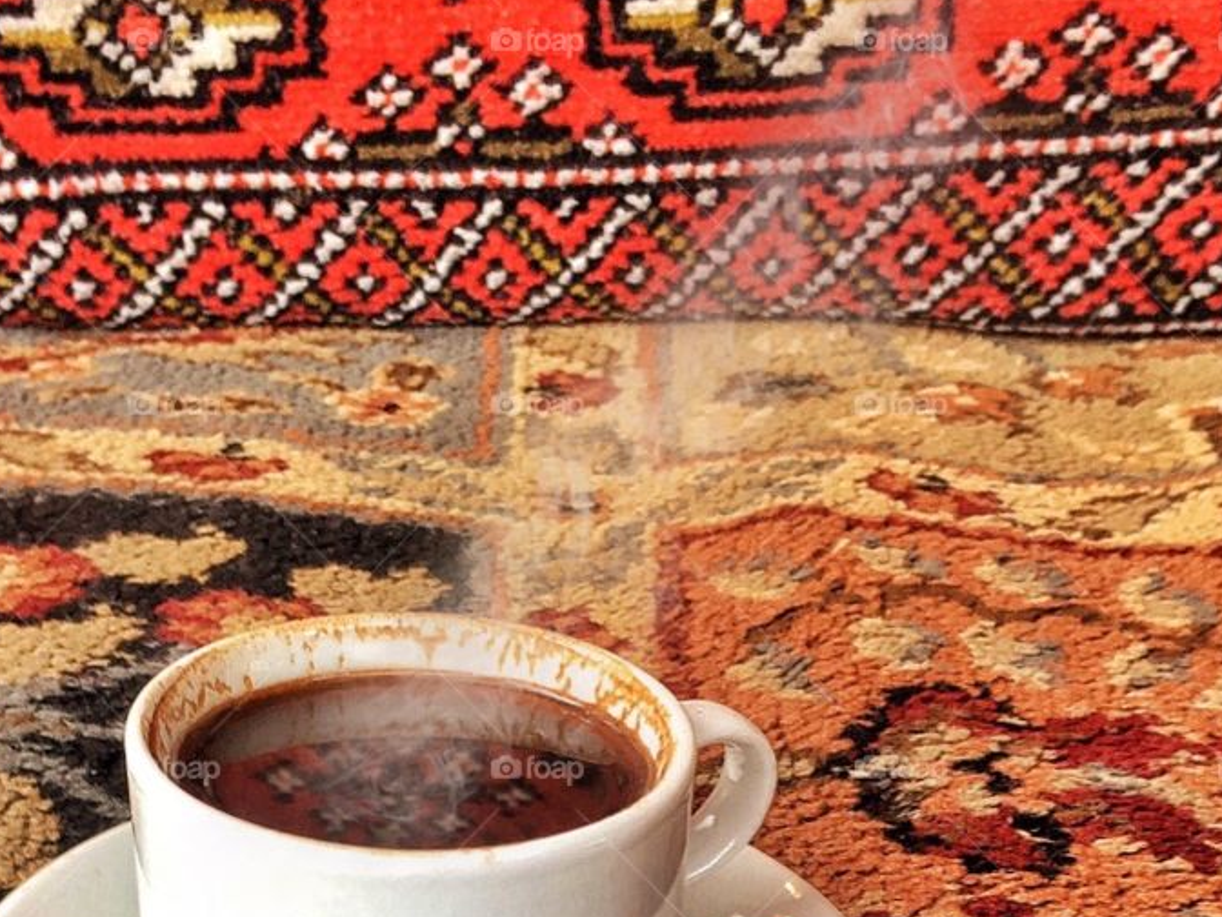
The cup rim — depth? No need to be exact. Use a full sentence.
The scene depth at the cup rim is 0.40 m.
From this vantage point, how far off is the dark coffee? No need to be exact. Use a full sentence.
Looking through the camera, the dark coffee is about 0.45 m away.
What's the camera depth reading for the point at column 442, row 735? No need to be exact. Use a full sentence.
In camera coordinates, the point at column 442, row 735 has a depth of 0.46 m.
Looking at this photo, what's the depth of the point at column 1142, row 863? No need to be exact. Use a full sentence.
In camera coordinates, the point at column 1142, row 863 has a depth of 0.55 m.
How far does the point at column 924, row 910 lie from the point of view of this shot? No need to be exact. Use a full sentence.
The point at column 924, row 910 is at a depth of 0.53 m.
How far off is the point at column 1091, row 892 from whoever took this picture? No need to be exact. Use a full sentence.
In camera coordinates, the point at column 1091, row 892 has a depth of 0.54 m.
